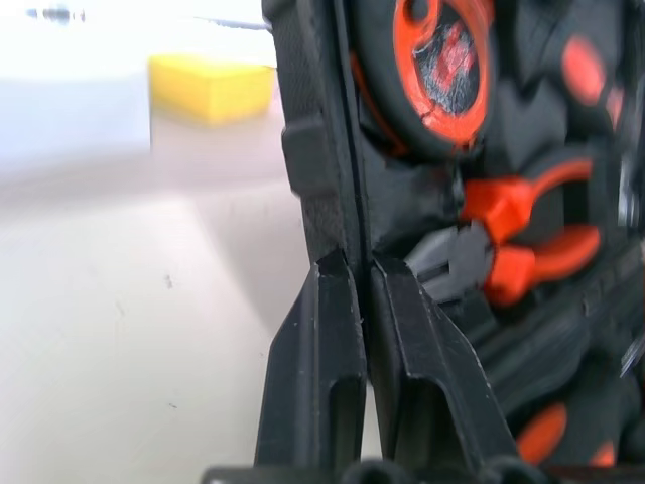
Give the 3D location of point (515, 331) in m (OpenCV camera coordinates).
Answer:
(0.063, 0.029, 0.130)

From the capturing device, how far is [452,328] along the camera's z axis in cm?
7.0

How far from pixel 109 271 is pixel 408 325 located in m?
0.163

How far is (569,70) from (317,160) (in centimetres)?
11.5

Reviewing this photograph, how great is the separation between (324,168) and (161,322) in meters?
0.110

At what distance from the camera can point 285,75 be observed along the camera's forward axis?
0.093 m

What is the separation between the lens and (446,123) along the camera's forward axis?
10.7 centimetres

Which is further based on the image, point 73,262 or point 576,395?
point 73,262

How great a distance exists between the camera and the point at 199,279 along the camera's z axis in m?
0.190

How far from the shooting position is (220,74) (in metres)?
0.362

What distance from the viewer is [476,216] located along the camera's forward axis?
12.3cm

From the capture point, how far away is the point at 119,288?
0.177 meters

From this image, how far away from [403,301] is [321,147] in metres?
0.039

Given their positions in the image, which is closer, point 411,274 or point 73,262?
point 411,274

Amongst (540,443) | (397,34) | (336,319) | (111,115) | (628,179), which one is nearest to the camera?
(336,319)

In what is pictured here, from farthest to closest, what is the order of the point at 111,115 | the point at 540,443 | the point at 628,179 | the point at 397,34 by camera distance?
the point at 111,115 > the point at 628,179 > the point at 540,443 > the point at 397,34

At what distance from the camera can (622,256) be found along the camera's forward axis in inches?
6.61

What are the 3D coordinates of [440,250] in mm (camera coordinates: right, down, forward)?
(34, 2, 113)

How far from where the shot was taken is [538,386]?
5.05 inches

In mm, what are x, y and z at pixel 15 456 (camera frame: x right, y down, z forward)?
(-87, 61, 113)

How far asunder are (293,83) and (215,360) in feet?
0.351

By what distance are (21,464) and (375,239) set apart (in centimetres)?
11.7

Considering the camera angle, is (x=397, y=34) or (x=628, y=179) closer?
(x=397, y=34)
